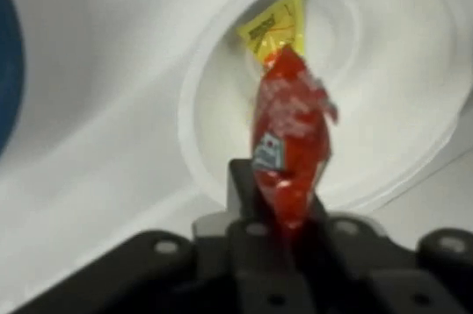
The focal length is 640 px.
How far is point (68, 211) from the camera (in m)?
0.38
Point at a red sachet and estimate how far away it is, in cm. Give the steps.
Position in the image: (290, 143)
Endpoints: (253, 133), (330, 147)
Apparent size = √((330 − 253)² + (147 − 133)²) = 78 px
Actual size ≈ 2.0 cm
Distance from the camera = focal length × actual size ÷ apparent size = 640 × 2.0 ÷ 78 = 16.4 cm
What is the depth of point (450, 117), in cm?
32.4
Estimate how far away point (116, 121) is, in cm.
34.9
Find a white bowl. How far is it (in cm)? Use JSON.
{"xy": [396, 14], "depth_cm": 31.9}
